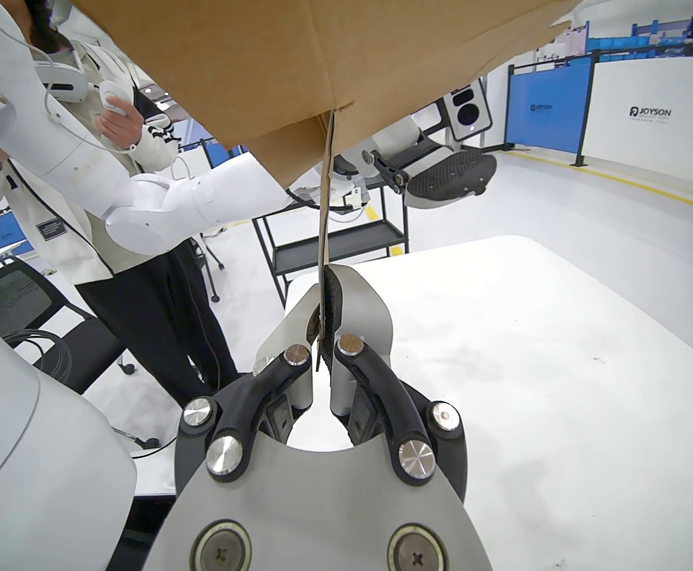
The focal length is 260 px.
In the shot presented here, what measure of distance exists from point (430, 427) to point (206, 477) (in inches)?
2.12

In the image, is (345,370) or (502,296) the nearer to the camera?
(345,370)

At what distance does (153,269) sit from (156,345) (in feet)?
0.71

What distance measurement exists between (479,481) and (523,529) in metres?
0.05

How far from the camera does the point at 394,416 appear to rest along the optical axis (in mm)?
67

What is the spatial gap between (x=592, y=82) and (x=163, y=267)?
387.5cm

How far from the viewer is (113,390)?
1257 mm

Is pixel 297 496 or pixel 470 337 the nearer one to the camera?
pixel 297 496

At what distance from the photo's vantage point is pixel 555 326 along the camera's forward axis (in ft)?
1.31

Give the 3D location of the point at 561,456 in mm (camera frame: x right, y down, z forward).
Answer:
(224, 179, 267)

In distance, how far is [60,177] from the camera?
11.26 inches

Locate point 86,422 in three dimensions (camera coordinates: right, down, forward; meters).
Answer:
(-0.278, 0.147, 0.249)

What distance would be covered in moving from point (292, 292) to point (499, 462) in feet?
1.57

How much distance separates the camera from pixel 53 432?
8.37 inches

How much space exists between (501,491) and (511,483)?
0.01 m

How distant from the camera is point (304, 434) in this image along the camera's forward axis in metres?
0.34

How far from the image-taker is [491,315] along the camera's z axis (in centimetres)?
44.1

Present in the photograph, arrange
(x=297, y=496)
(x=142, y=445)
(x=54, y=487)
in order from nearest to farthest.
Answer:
(x=297, y=496)
(x=54, y=487)
(x=142, y=445)

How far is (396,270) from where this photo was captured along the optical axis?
0.60 meters

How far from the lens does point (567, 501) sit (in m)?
0.24

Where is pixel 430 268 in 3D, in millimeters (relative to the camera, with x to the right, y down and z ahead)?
(176, -36, 578)

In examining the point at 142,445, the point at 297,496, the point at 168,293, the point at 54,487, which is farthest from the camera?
the point at 142,445

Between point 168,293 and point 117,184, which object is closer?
point 117,184
